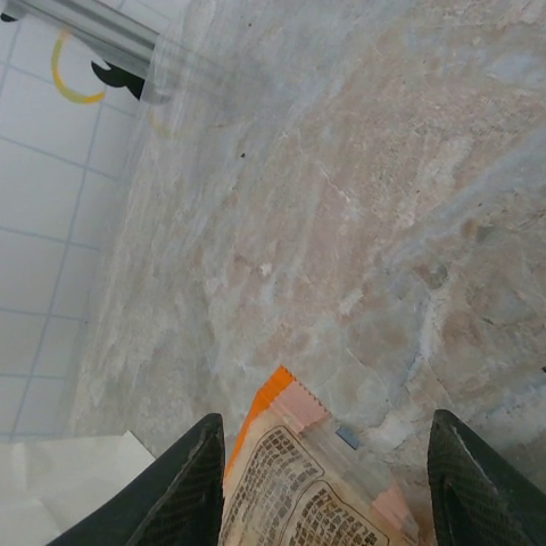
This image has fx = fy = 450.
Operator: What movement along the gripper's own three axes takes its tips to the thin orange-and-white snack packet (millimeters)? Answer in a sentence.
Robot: For the jaws to reach the thin orange-and-white snack packet, they need to travel 6 millimeters to the left, 25 millimeters down and 7 millimeters forward.
